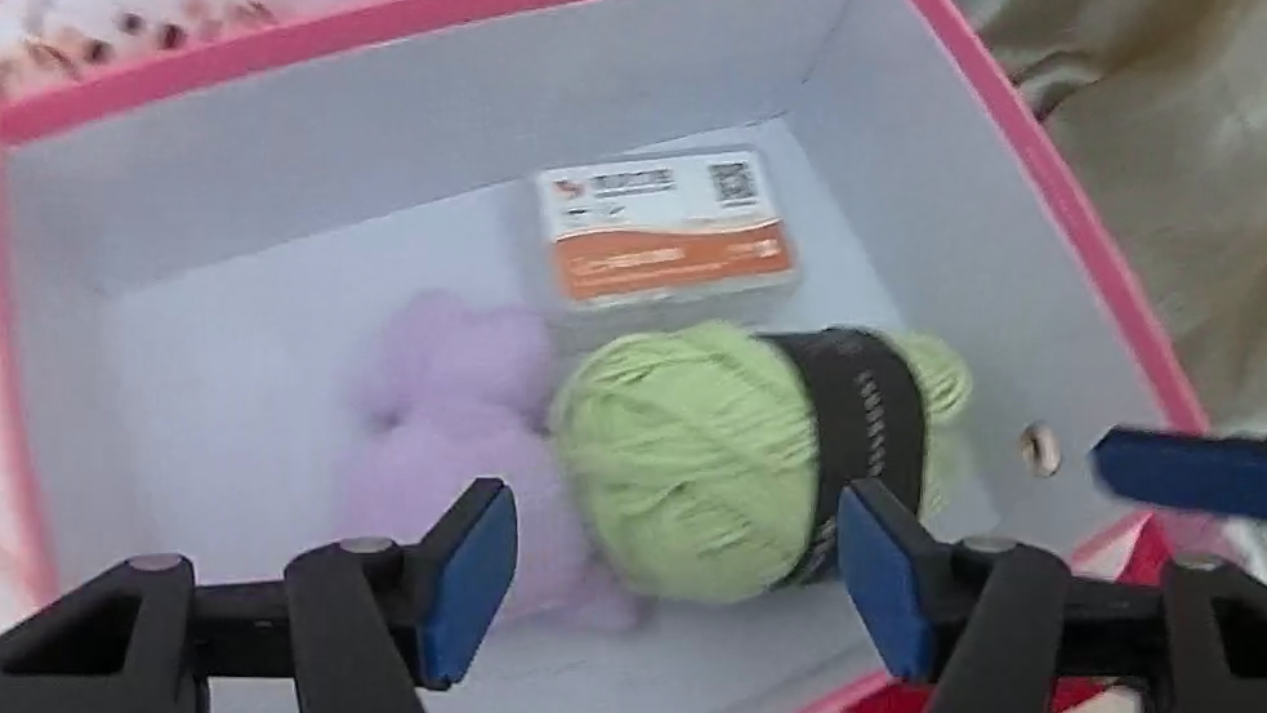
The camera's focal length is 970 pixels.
After a pan to centre the pink box located at (212, 222) that stops halfway, on which side of centre does the pink box located at (212, 222) remain, right or left? -> Left.
To move the view from the green yarn ball over to the lilac plush toy, should the camera pan left or right? -> Left.
Going by the picture, should the pink box located at (212, 222) be shifted right or left to make it less off-centre? -> Right.
Which way should the wrist shift in the image, left or right, to go from hovering above the green yarn ball to hovering above the lilac plush toy? -> Left.
